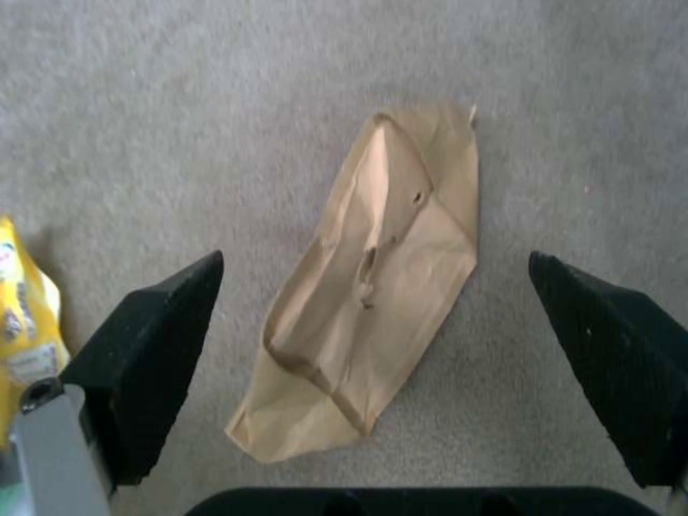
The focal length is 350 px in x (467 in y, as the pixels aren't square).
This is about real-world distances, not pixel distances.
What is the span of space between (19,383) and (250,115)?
0.702 ft

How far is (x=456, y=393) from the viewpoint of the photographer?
219 mm

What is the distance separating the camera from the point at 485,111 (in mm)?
264

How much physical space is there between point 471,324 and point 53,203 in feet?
1.11

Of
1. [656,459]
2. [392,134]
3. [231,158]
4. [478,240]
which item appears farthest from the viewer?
[231,158]

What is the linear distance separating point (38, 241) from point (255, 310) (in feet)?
0.63

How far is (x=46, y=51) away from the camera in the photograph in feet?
1.08

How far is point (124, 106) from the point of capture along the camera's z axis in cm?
30.4

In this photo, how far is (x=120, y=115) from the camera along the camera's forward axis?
0.30m

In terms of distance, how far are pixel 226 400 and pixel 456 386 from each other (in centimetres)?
15.1

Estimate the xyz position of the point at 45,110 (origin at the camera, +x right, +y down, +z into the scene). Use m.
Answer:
(-0.268, -0.100, 0.311)

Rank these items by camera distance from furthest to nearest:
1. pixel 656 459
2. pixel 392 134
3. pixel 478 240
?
pixel 478 240, pixel 392 134, pixel 656 459

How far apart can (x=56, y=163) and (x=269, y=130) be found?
18.6 cm

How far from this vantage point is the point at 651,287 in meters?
0.22

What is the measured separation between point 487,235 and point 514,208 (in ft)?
0.08

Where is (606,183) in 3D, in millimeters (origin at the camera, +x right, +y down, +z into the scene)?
(183, -40, 241)

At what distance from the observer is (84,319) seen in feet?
0.87

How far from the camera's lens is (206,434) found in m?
0.23

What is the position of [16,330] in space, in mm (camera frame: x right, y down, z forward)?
(-233, 38, 247)

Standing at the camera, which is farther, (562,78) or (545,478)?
(562,78)

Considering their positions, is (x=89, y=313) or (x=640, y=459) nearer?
(x=640, y=459)

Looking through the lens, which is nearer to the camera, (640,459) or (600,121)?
(640,459)

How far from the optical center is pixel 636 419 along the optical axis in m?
0.08
